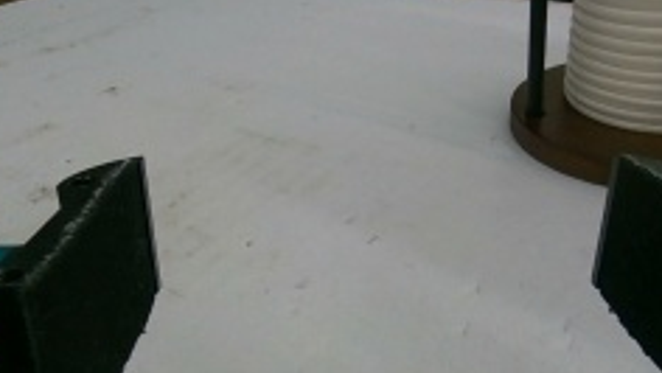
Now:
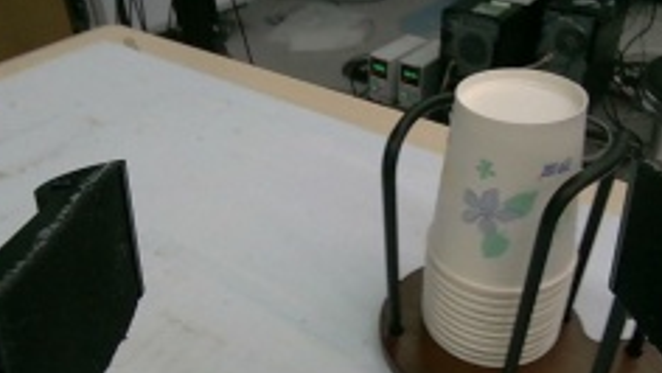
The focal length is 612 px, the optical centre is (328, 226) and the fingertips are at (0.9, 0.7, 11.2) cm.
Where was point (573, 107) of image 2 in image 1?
out of view
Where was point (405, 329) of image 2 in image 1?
[547, 113]
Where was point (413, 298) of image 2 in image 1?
[556, 84]
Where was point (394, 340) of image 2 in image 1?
[535, 122]
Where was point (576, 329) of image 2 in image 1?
out of view
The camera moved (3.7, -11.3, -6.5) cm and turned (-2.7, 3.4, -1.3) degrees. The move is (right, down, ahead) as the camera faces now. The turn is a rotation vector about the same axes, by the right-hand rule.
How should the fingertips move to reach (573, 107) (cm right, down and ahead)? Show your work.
In image 1: out of view, so can't triangulate
Depth ~ 24.9 cm
Right of the camera = (x - centre x) * depth / focal length = (573 - 328) * 24.9 / 612 = 10.0 cm
Down from the camera = (y - centre y) * depth / focal length = (107 - 226) * 24.9 / 612 = -4.8 cm
From the fingertips = (right, down, depth) - fingertips = (10.0, -4.8, 24.9) - (0.9, 0.7, 11.2) = (9.1, -5.5, 13.7) cm
Between the fingers? no
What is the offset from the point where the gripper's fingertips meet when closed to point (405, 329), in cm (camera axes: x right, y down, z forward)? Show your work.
In image 1: (547, 113)
Lens distortion: small
Corrected for the turn = (547, 113) rotated by (2.7, -3.4, 1.3) degrees = (511, 90)
Parallax in y = 90 - 329 = -239 px
Pixels from centre = 90 - 226 = -136 px
Depth = (focal length * move down - pixels from centre * move ahead) / parallax = (612 * (-11.3) - (-136) * (-6.5)) / (-239) = (-6915.6 - 884) / (-239) = -7799.6 / (-239) = 32.6 cm
Right of the camera = (x - centre x) * depth / focal length = (405 - 328) * 32.6 / 612 = 4.1 cm
Down from the camera = (y - centre y) * depth / focal length = (329 - 226) * 32.6 / 612 = 5.5 cm
From the fingertips = (right, down, depth) - fingertips = (4.1, 5.5, 32.6) - (0.9, 0.7, 11.2) = (3.2, 4.8, 21.4) cm
Between the fingers? no
